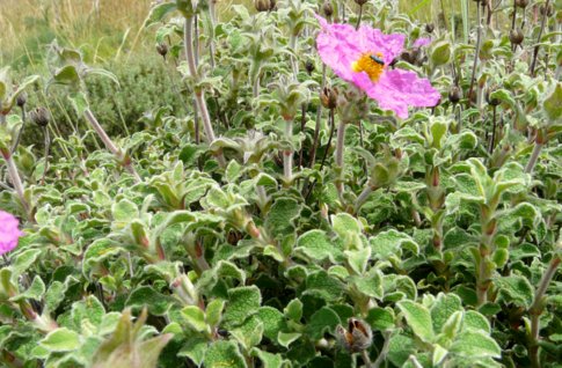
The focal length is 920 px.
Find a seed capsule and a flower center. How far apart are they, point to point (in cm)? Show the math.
Seed capsule: at (355, 336), depth ≈ 28.0 cm
Flower center: at (370, 65), depth ≈ 34.7 cm
Difference across the image ≈ 9.2 cm
Depth difference = 34.7 - 28.0 = 6.7 cm
Straight-line distance = sqrt(difference across the image^2 + depth difference^2) = sqrt(9.2^2 + 6.7^2) = 11.4 cm
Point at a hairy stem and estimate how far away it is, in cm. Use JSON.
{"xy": [199, 93], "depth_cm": 37.2}
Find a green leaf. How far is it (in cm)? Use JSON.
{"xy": [151, 300], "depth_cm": 30.1}
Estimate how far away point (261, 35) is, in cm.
38.4
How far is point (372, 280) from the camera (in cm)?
28.5
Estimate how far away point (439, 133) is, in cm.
34.4
